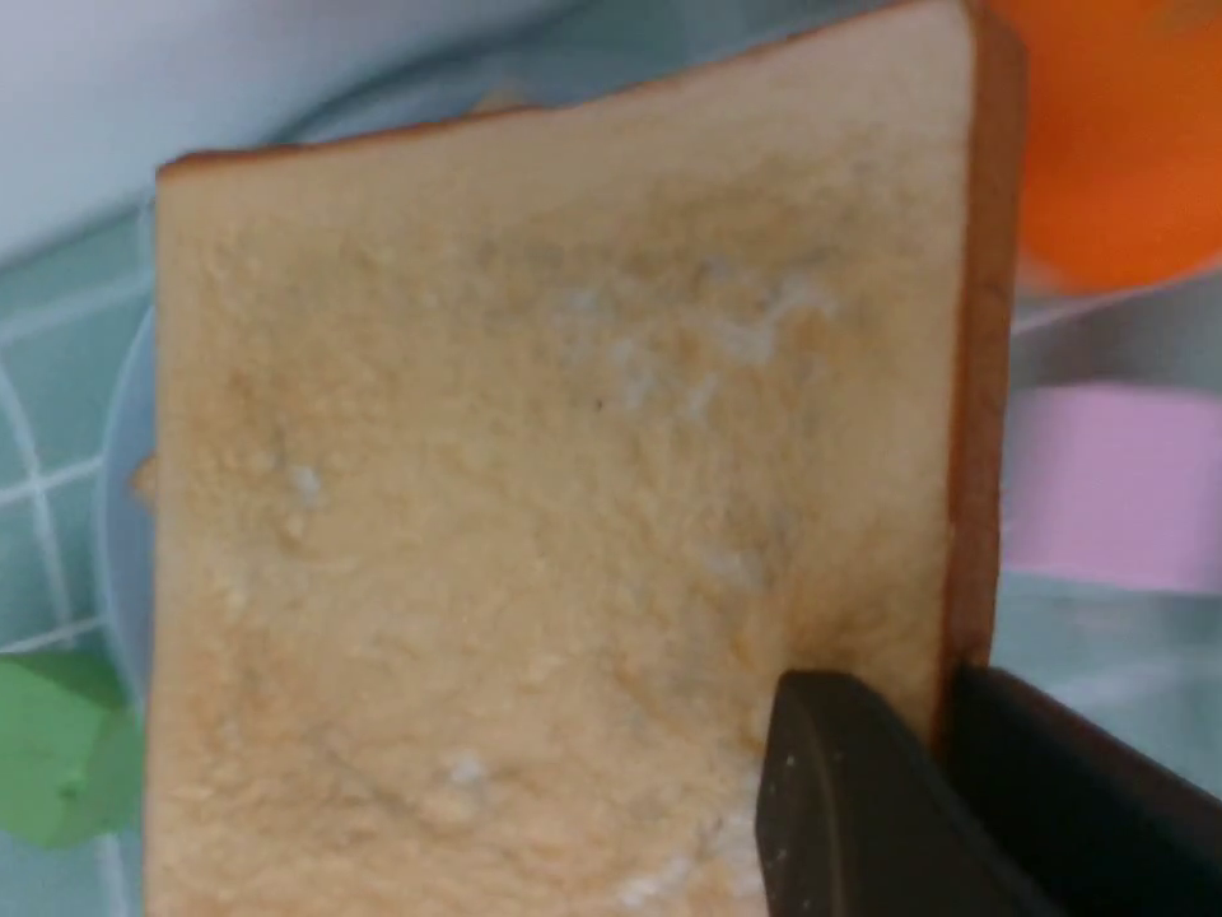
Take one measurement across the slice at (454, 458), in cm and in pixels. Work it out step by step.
Actual size ≈ 11.0 cm
Edge pixels: (150, 458), (999, 458)
Apparent size = 999 - 150 = 849 px
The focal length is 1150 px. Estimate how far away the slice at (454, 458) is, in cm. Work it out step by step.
Depth = focal length × actual size / apparent size = 1150 × 11.0 / 849 = 14.9 cm
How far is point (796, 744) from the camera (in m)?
0.106
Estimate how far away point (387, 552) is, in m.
0.147
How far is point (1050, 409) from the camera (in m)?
0.220
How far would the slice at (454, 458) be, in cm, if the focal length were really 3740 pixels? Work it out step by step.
Depth = focal length × actual size / apparent size = 3740 × 11.0 / 849 = 48.5 cm
